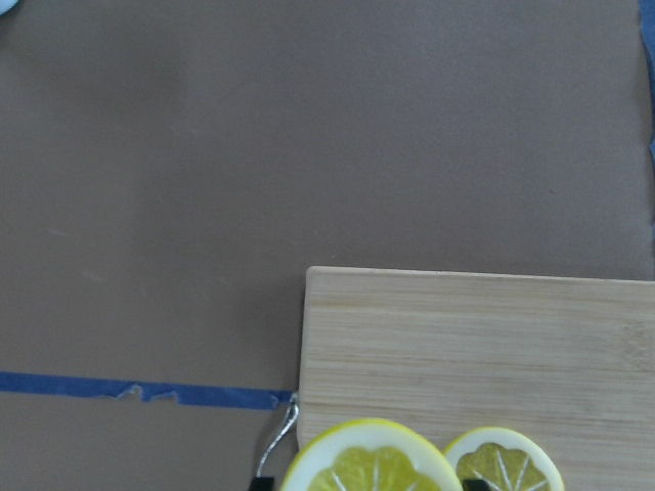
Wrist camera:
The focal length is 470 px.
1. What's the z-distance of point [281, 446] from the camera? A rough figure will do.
24 cm
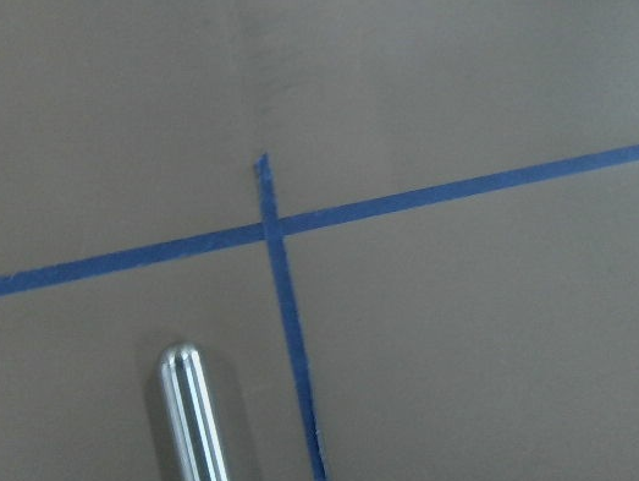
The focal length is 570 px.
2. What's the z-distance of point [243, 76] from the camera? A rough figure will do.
31 cm
